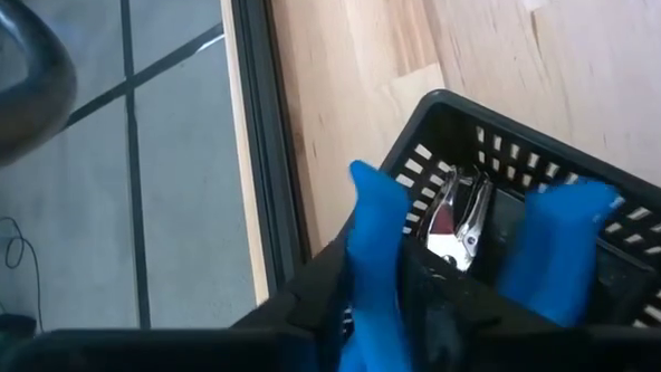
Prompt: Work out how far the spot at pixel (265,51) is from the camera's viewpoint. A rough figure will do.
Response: 24 centimeters

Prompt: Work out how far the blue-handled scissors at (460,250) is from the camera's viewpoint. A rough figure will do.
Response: 17 centimeters

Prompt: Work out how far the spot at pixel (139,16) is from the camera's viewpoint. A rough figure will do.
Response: 186 centimeters

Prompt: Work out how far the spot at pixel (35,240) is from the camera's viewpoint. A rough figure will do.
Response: 210 centimeters

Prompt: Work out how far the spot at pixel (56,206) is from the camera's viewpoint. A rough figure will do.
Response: 202 centimeters

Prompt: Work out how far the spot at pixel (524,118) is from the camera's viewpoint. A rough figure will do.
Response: 17 centimeters

